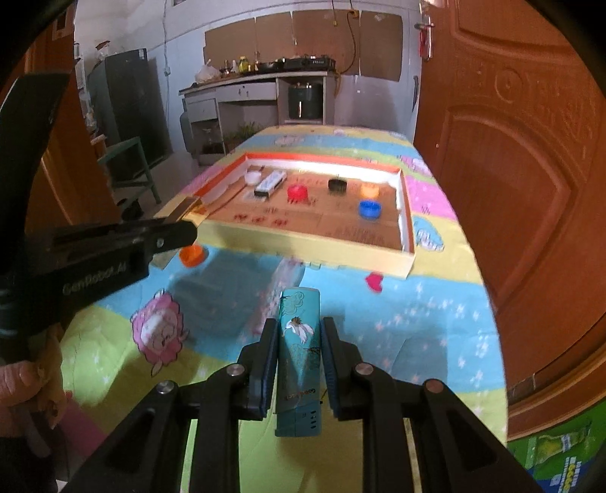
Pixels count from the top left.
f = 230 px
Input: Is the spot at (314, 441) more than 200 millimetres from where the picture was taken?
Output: No.
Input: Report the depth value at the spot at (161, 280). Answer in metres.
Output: 0.238 metres.
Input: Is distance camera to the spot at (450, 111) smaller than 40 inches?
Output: Yes.
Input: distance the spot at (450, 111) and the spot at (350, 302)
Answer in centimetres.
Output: 68.9 centimetres.
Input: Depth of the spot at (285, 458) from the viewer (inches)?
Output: 4.8 inches.
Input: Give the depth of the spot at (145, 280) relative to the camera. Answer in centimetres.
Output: 23.7 centimetres.
